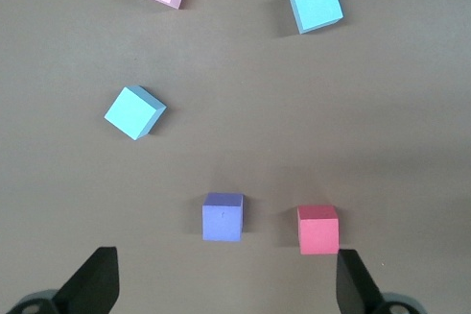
(1) Suppose you drive the end effector forward by 20 cm. Would you still come up short of the purple cube at (223, 216)?
Solution: Yep.
(2) Is the purple cube at (223, 216) left or right of the gripper, and by how much, in centimeters? Just the number. Use signs: + is left.
Solution: 3.4
(3) Looking at the image, is the red cube at (318, 228) situated on the gripper's left or right?
Solution: right
(4) How much more must the gripper move forward for its fingers to be level with the red cube at (318, 228), in centimeters? Just the number.
Solution: 41.1
